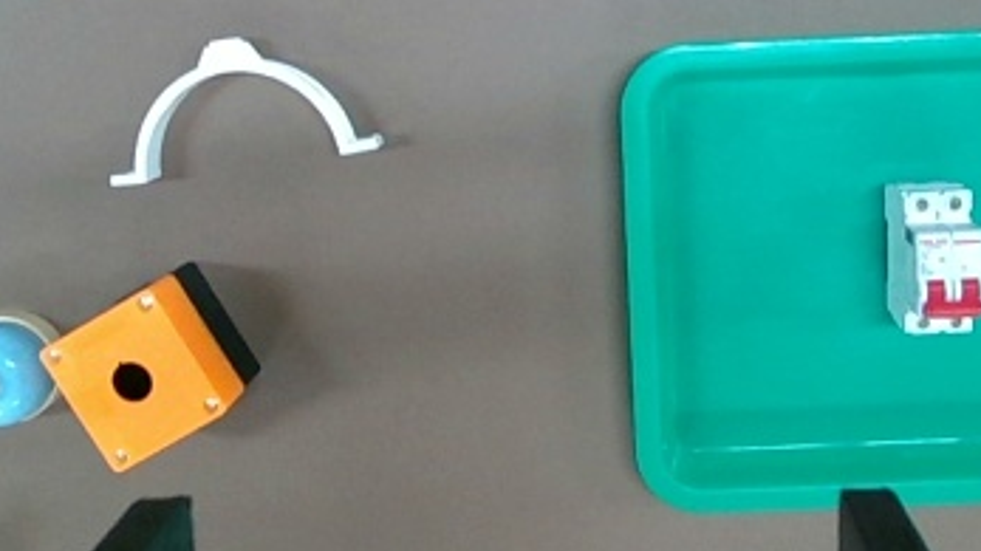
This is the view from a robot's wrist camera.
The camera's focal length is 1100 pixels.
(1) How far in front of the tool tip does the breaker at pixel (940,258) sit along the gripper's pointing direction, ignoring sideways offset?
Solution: 0.383 m
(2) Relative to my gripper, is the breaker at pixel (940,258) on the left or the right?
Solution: Right
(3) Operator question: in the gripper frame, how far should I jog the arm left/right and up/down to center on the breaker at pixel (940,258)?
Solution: 0.192 m to the right, 0.058 m down
